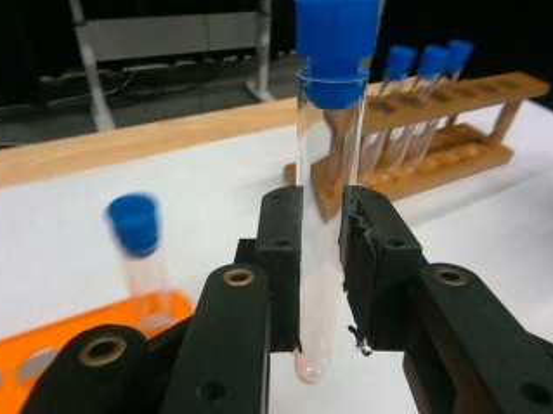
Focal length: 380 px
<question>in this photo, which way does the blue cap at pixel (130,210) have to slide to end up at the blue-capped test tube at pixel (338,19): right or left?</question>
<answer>Right</answer>
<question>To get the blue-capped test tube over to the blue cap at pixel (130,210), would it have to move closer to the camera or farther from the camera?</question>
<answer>Farther</answer>
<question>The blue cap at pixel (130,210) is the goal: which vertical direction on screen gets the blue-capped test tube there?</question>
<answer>Down</answer>
